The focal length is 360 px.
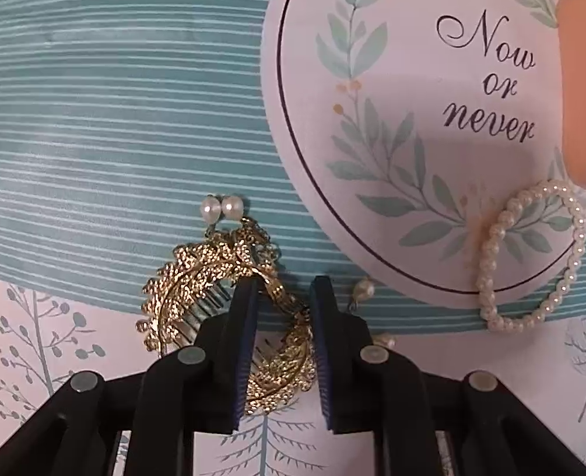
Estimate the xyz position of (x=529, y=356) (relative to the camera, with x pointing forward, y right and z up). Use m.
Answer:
(0.152, 0.124, -0.067)

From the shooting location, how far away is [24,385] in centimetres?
13.0

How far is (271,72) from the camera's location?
0.12 m

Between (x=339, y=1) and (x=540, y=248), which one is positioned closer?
(x=339, y=1)

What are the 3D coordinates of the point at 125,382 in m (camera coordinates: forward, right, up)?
(0.074, -0.039, -0.036)

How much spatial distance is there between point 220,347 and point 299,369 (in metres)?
0.06

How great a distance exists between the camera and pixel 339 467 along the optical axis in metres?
0.15

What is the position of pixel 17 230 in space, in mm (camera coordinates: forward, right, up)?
(122, -119, -1)

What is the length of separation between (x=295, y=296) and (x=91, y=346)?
90 millimetres

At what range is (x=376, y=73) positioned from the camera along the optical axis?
0.421ft

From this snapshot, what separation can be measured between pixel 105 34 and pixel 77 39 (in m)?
0.01

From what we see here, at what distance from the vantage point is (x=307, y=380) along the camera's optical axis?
0.14 metres

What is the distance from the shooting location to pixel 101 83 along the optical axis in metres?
0.12

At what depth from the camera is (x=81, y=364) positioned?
0.13 m

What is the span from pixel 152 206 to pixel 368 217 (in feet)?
0.27

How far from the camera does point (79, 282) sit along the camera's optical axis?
5.00 inches

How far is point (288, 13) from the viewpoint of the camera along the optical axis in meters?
0.12

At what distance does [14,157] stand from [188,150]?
0.269 feet

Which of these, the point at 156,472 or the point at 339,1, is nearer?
the point at 156,472

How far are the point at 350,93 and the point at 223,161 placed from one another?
55 mm
